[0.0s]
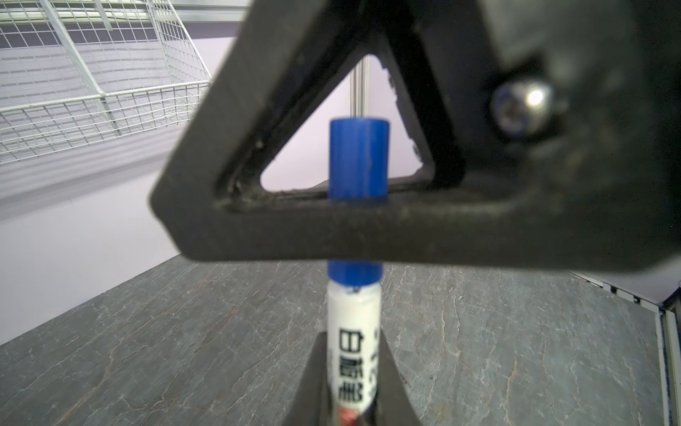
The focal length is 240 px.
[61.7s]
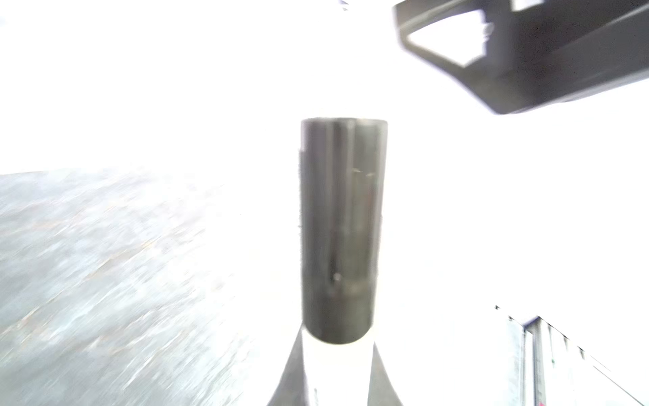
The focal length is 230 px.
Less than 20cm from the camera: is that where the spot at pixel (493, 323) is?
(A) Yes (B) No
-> (B)
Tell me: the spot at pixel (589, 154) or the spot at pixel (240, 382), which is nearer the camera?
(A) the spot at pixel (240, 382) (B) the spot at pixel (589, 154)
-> (A)
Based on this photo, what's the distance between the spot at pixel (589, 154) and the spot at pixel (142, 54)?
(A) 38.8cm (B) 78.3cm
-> (B)
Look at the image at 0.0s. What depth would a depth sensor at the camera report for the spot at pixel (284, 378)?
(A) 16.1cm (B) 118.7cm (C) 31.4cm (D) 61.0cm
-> (C)
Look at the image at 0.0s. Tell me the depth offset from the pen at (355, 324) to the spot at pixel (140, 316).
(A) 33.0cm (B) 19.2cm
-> (A)
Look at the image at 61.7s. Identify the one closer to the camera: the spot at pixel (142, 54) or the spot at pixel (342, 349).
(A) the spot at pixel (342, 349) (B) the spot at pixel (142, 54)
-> (A)
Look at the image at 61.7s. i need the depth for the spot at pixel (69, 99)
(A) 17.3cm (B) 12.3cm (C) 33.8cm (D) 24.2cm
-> (C)
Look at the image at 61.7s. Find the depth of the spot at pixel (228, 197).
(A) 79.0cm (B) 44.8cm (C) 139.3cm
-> (B)
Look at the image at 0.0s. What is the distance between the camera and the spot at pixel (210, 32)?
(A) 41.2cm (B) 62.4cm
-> (A)
